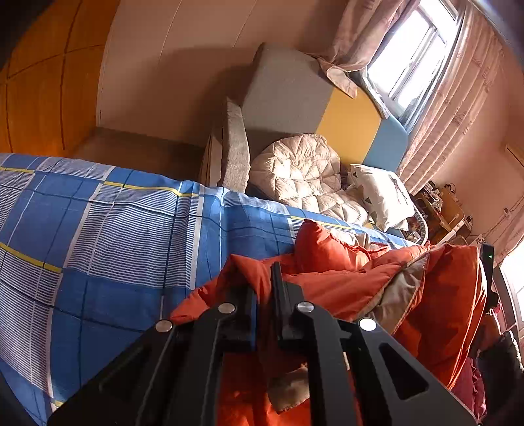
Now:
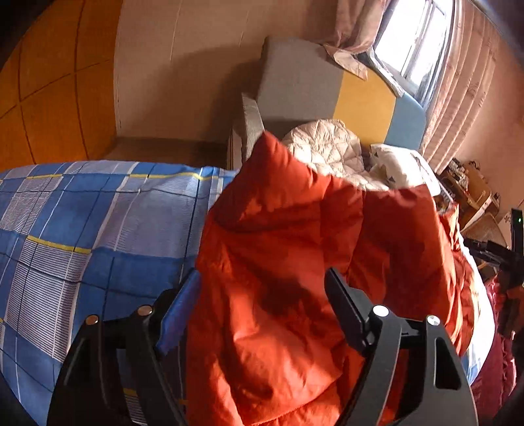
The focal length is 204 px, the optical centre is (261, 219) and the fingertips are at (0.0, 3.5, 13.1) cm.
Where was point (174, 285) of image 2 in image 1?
[153, 319]
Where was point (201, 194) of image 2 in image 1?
[180, 213]
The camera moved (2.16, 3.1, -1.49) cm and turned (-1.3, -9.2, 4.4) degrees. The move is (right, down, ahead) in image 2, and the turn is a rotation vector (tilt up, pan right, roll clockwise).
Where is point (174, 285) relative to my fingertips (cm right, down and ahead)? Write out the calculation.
In image 1: (153, 319)
Lens distortion: too large to triangulate
Estimated depth ≈ 20.0 cm
Right of the camera ≈ -9.6 cm
Down from the camera ≈ 7.2 cm
Offset = (right, down, depth) − fingertips = (-9.6, 7.2, 20.0) − (0.0, 3.5, 13.1) = (-9.6, 3.7, 6.9) cm
Would closing now pinch that exact spot? no
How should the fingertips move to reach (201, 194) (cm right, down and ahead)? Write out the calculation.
In image 1: (180, 213)
Lens distortion: too large to triangulate
Estimated depth ≈ 29.8 cm
Right of the camera ≈ -9.2 cm
Down from the camera ≈ -3.9 cm
Offset = (right, down, depth) − fingertips = (-9.2, -3.9, 29.8) − (0.0, 3.5, 13.1) = (-9.2, -7.4, 16.7) cm
Would closing now pinch that exact spot? no
